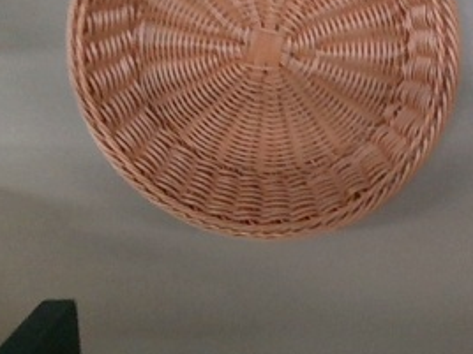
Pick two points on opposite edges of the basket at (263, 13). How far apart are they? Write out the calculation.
Physical span ≈ 28.8 cm
Opposite edges: (69, 43), (457, 43)
Span in the image = 457 - 69 = 388 px
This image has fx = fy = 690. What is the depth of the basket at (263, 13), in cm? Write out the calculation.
Depth = focal length * physical span / span in the image = 690 * 28.8 / 388 = 51.2 cm
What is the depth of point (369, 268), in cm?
60.0
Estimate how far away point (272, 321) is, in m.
0.615
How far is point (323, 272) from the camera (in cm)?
60.3
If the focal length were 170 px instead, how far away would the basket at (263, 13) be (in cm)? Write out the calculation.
Depth = focal length * physical span / span in the image = 170 * 28.8 / 388 = 12.6 cm
